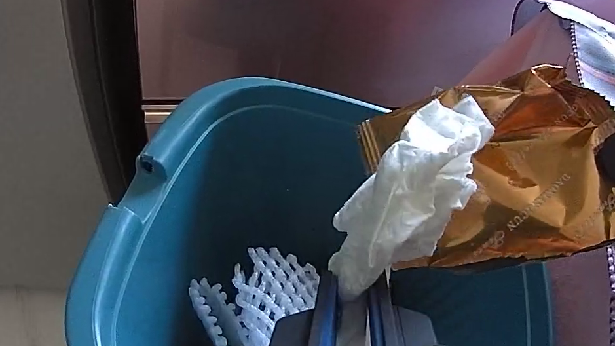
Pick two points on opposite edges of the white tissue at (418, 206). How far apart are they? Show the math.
Physical span ~ 2.5 cm
Opposite edges: (374, 172), (445, 227)
Apparent span = sqrt((445 - 374)**2 + (227 - 172)**2) = 90 px
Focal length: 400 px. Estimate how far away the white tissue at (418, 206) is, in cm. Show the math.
Depth = focal length * physical span / apparent span = 400 * 2.5 / 90 = 11.1 cm
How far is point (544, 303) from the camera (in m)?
0.167
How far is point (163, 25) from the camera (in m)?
0.414
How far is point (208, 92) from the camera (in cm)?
20.0
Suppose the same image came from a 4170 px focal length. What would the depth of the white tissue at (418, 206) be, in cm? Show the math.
Depth = focal length * physical span / apparent span = 4170 * 2.5 / 90 = 115.8 cm
